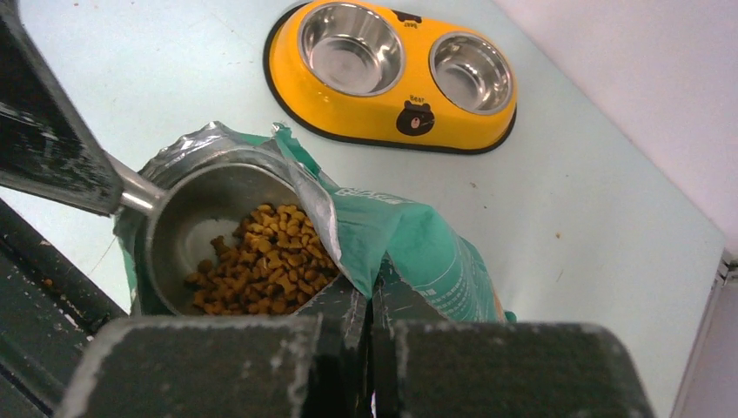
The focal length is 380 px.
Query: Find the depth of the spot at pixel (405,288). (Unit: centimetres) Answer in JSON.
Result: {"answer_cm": 9.8}
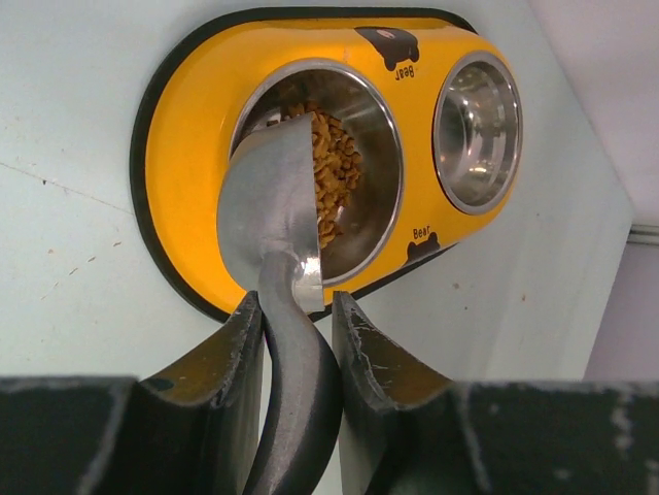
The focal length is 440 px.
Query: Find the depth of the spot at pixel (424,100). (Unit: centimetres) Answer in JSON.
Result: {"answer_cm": 32.8}
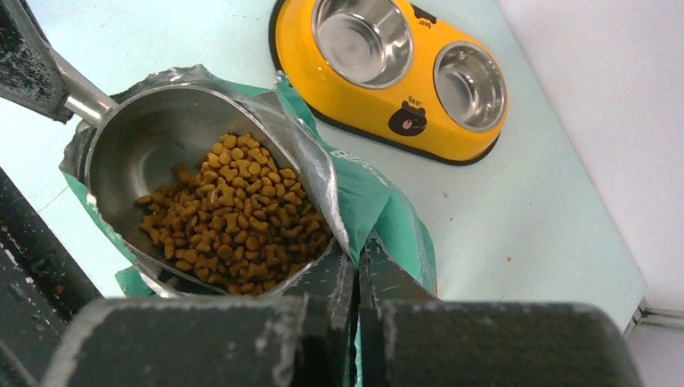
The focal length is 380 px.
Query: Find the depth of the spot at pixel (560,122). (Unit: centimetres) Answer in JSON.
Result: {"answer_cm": 67.5}
